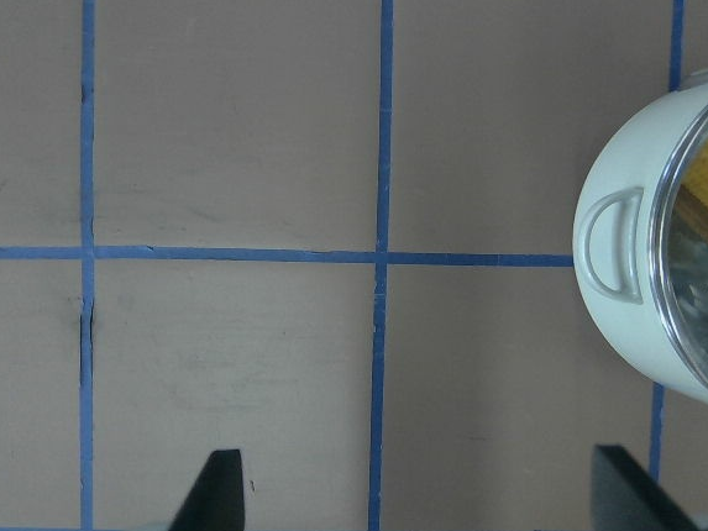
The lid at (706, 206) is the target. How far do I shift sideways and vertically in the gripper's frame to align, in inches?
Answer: Right by 9.2 in and up by 2.6 in
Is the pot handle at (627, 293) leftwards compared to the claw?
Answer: No
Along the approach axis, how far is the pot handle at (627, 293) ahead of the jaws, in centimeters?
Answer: 20.6 cm
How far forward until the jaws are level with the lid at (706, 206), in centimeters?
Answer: 26.1 cm
